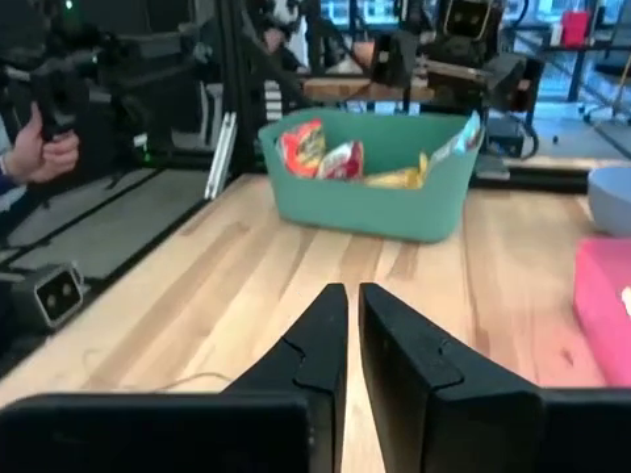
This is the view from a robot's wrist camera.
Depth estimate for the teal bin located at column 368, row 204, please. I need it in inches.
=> 20.5 inches
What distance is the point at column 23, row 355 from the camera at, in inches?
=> 14.6 inches
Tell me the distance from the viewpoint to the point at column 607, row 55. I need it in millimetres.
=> 3980 millimetres
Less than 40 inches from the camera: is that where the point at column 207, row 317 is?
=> Yes
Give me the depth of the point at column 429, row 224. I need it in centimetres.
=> 51.2 centimetres
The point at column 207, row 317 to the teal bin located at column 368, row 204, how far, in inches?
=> 9.2 inches
